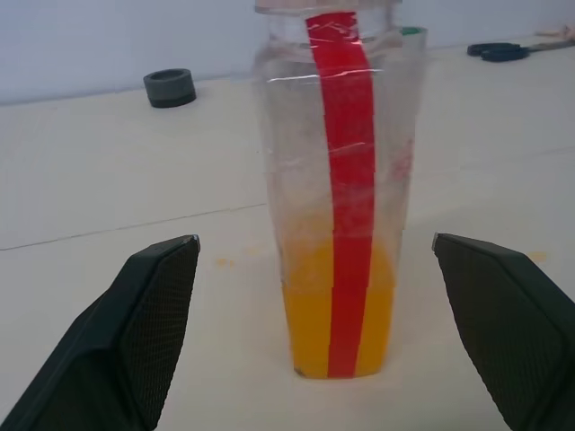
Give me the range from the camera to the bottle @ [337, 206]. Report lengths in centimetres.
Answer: 10.8 cm
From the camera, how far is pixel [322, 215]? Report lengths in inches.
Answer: 4.4 in
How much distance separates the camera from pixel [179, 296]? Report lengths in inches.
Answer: 3.3 in
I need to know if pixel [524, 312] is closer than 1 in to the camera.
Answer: no
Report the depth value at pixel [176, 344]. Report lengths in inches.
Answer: 3.2 in
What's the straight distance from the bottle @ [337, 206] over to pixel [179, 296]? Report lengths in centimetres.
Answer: 5.3 cm
